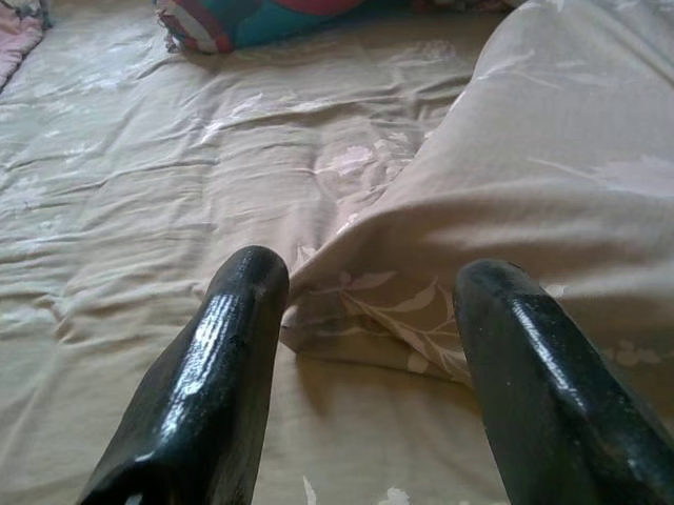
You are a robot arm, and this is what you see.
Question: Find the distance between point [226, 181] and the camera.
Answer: approximately 53.7 cm

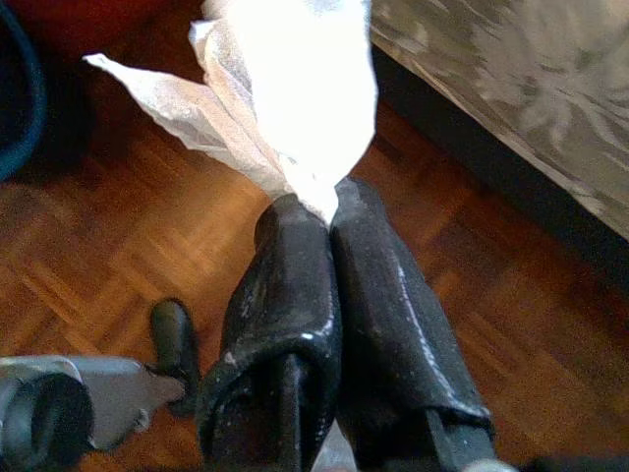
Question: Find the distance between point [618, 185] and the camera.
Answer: approximately 43.5 cm

